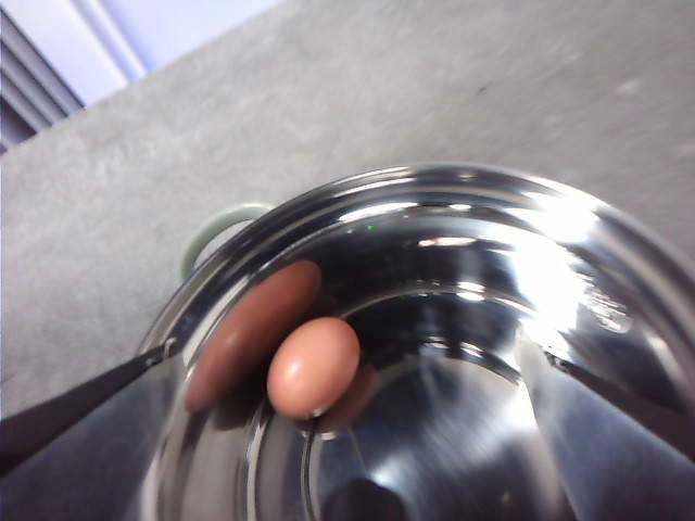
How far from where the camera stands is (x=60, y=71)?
1.11m

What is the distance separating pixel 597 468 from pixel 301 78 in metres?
0.50

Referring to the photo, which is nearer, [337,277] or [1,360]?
[337,277]

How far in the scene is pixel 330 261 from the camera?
246 mm

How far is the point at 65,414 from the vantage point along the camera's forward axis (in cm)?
8.8

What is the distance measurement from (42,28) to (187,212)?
87.9 cm

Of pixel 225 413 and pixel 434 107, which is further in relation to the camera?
pixel 434 107

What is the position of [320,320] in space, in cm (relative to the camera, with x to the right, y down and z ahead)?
(-1.8, 3.2, 25.4)

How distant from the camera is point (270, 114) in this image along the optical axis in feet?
1.65

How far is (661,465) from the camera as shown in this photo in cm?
8.4

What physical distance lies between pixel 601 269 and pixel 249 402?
0.17 metres

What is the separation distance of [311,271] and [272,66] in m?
0.38

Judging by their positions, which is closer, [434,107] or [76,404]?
[76,404]

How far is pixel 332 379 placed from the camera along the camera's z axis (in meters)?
0.24

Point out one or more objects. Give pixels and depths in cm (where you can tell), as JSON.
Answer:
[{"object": "brown egg", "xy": [314, 366], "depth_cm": 23.4}, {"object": "shiny steel steamer", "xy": [456, 270]}]

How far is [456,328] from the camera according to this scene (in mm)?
268

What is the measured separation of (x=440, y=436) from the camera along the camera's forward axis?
0.842ft

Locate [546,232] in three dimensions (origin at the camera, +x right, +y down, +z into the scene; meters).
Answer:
(0.079, -0.011, 0.205)
